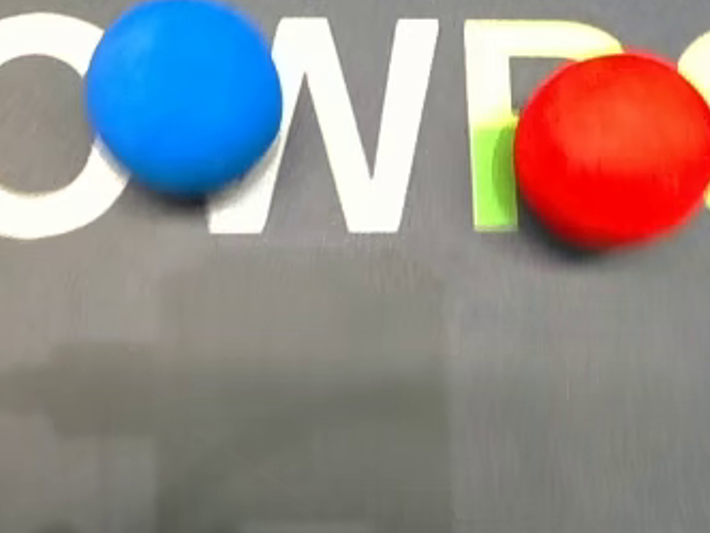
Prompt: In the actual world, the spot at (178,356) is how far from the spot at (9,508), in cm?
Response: around 4.1cm

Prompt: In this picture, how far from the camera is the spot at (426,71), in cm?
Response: around 15.4cm

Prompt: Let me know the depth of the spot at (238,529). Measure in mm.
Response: around 136mm

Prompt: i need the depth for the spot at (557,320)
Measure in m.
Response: around 0.148m

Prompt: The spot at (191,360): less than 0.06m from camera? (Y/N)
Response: N

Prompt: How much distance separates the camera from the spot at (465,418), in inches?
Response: around 5.6in

